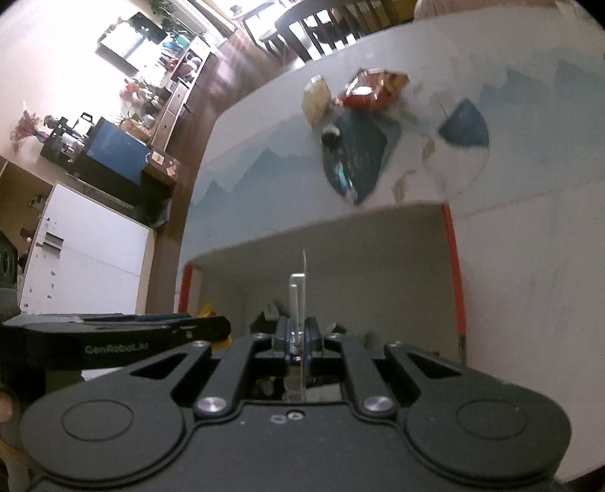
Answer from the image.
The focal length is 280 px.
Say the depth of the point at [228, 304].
0.36 m.
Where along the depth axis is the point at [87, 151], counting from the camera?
1.56 m.
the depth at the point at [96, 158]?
1.62 m.
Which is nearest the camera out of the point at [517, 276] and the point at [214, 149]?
The point at [517, 276].
